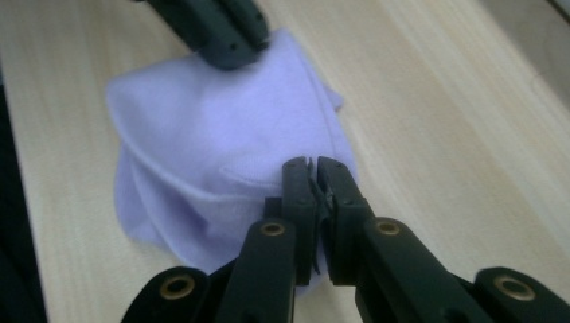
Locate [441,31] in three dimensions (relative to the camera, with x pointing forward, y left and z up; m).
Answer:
(0.144, -0.078, 0.064)

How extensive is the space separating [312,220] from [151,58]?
0.408 feet

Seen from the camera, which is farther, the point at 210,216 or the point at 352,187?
the point at 210,216

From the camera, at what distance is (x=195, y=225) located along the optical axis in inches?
3.90

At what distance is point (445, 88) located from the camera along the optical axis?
0.135 meters

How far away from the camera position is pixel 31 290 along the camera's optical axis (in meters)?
0.200

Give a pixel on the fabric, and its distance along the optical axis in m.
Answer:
(222,155), 0.104 m

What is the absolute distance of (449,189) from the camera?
0.399 feet

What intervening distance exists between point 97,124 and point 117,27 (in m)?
0.055

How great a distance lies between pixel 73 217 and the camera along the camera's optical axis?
0.124m

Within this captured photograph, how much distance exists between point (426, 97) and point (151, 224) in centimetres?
12.8

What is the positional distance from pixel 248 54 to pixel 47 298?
0.124m

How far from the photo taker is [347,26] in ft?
0.482

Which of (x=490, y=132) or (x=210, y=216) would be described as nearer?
(x=210, y=216)

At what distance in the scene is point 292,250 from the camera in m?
0.057

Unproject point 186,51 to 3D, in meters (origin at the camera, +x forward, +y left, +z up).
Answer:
(0.146, 0.049, 0.055)

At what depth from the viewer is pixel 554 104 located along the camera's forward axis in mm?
130

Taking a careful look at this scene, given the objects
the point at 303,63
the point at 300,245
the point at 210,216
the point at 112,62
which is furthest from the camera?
the point at 112,62
